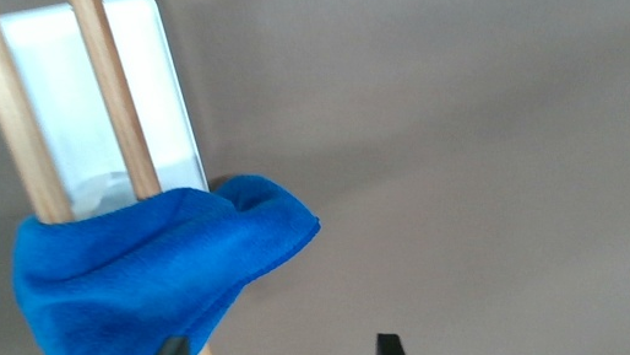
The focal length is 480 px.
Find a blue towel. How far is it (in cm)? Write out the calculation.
Position in the image: (109, 284)
Edges: (24, 314), (283, 262)
Span in pixels = √((283 − 24)² + (314 − 262)²) = 264 px
Actual span ≈ 13.4 cm
Depth = focal length × actual span ÷ span in pixels = 480 × 13.4 ÷ 264 = 24.4 cm
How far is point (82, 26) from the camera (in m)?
0.230
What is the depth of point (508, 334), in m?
0.511
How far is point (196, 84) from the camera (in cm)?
35.3
